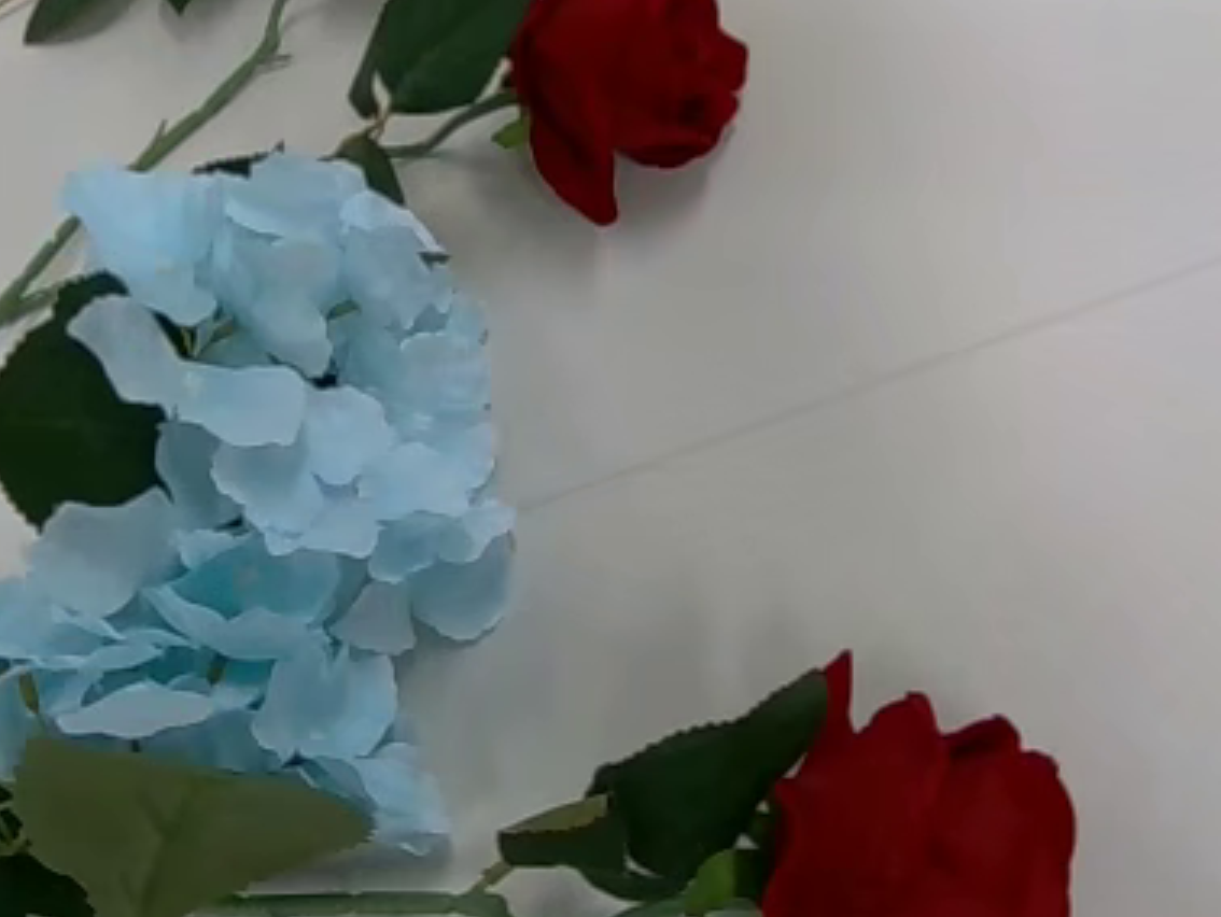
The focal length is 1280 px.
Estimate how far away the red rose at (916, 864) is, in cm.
25.8
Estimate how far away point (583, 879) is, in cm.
33.3
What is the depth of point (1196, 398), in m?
0.347
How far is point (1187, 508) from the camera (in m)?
0.334
